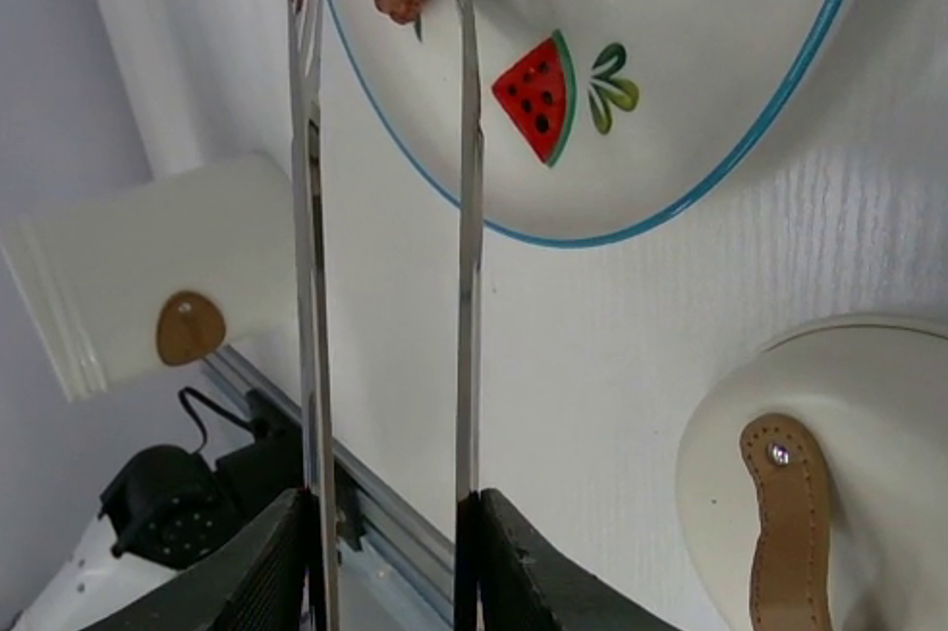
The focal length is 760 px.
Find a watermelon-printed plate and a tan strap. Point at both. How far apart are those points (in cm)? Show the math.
Watermelon-printed plate: pixel (643, 51), depth ≈ 17.8 cm
Tan strap: pixel (192, 323), depth ≈ 41.2 cm
Gap across the image ≈ 17.9 cm
Depth gap = 41.2 − 17.8 = 23.4 cm
Total distance = √(gap across the image² + depth gap²) = √(17.9² + 23.4²) = 29.5 cm
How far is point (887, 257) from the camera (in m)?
0.155
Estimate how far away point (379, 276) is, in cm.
37.5
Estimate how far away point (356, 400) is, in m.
0.476
